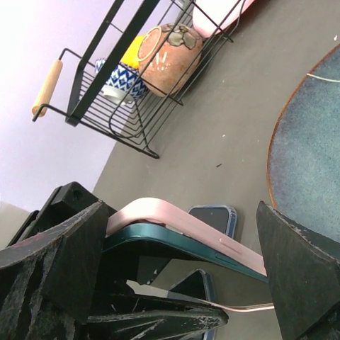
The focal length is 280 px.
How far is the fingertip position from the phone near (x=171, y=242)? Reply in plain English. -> The gap from the gripper tips to the phone near (x=171, y=242) is around 0.020 metres.
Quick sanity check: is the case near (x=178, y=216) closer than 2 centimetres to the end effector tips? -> yep
